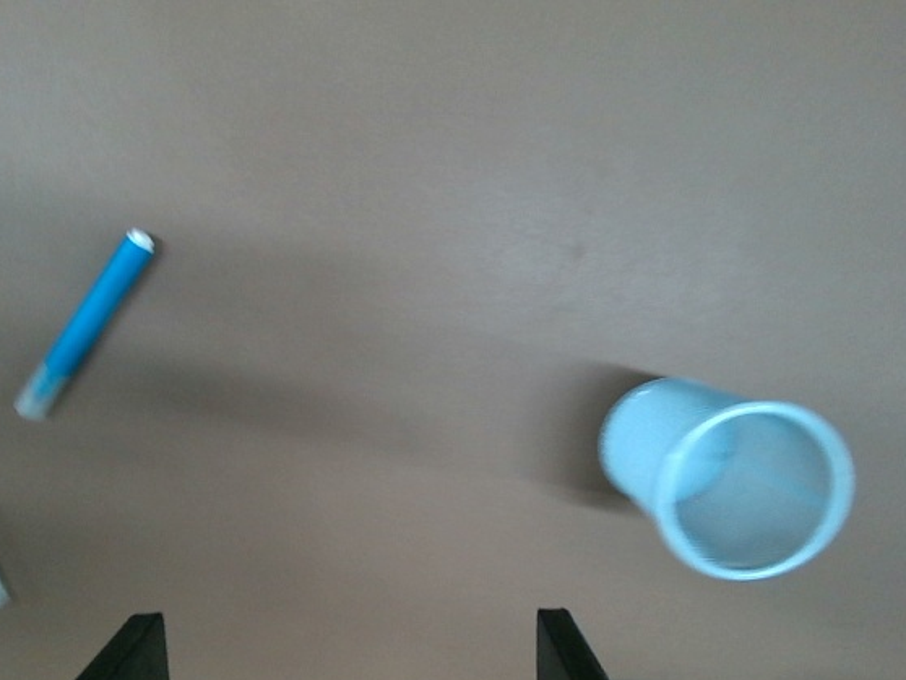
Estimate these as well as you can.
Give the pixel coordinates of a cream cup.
The camera can't see the cream cup from here.
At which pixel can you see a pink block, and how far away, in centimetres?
This photo doesn't show any pink block.
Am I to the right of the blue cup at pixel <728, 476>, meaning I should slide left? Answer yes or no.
no
